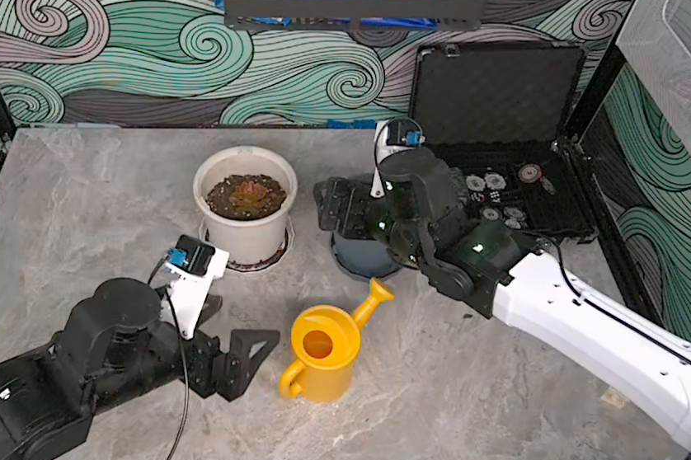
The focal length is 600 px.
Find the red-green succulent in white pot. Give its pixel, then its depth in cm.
(239, 196), 97.9 cm
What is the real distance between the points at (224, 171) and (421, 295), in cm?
38.9
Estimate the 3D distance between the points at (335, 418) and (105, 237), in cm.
49.6
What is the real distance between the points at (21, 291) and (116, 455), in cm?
32.2
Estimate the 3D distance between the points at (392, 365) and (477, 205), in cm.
34.7
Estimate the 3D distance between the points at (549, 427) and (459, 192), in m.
0.402
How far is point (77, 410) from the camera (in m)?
0.489
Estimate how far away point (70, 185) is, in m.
1.140
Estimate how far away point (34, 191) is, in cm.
113.6
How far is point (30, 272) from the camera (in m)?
1.015
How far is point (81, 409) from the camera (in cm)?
48.9
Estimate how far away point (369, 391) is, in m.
0.890
